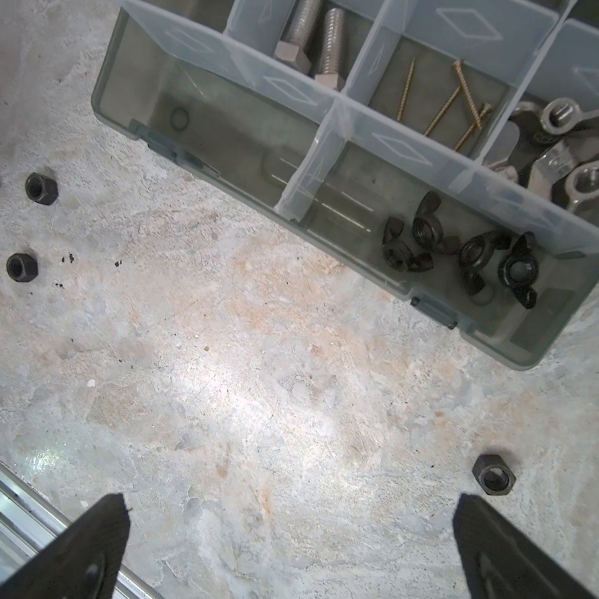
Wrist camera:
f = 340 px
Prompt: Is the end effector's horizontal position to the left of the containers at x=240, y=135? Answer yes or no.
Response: no

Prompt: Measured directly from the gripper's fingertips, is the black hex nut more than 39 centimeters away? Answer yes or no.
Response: no

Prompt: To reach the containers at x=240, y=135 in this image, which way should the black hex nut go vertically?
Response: up

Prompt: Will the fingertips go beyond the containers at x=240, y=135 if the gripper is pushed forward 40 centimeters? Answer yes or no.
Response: yes

